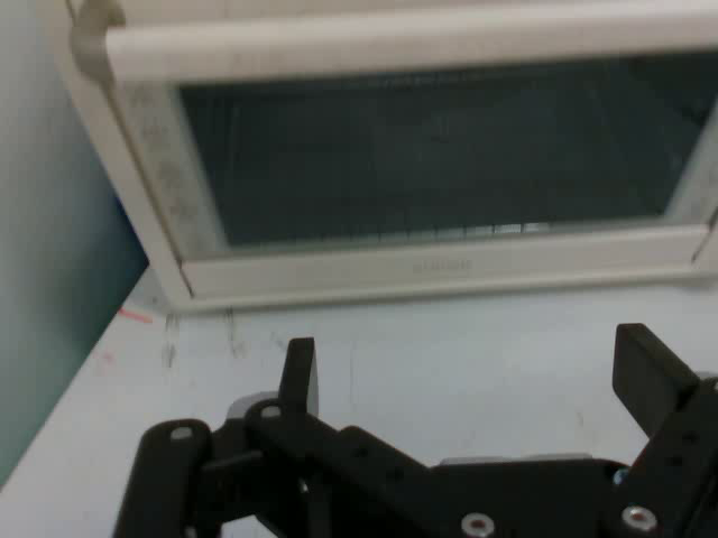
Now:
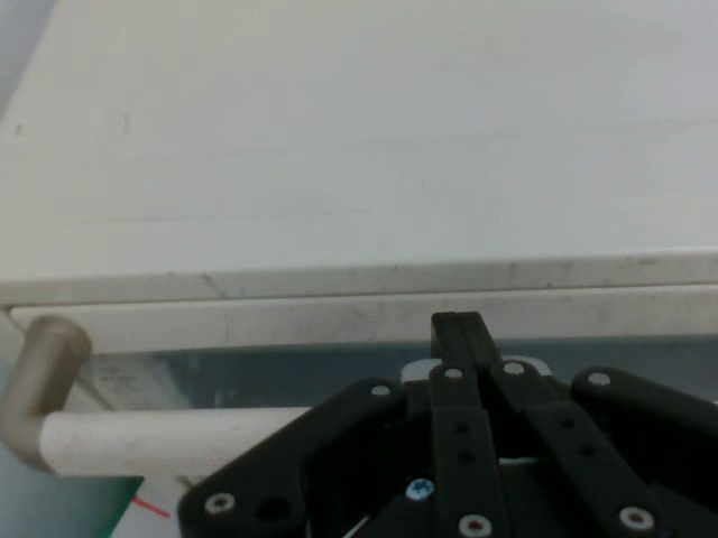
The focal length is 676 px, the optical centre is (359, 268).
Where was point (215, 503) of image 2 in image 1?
on the gripper
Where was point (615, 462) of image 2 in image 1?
on the gripper
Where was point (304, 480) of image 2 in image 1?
on the gripper
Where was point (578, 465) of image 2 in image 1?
on the gripper
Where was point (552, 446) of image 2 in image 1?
on the gripper
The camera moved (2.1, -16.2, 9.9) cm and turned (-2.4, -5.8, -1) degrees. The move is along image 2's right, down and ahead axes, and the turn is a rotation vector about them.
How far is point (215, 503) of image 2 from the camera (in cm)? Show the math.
Same point in image 1: it moves with the camera, so can't triangulate
Depth ≈ 10.6 cm
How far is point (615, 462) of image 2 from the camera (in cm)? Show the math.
Same point in image 1: it moves with the camera, so can't triangulate
Depth ≈ 10.6 cm
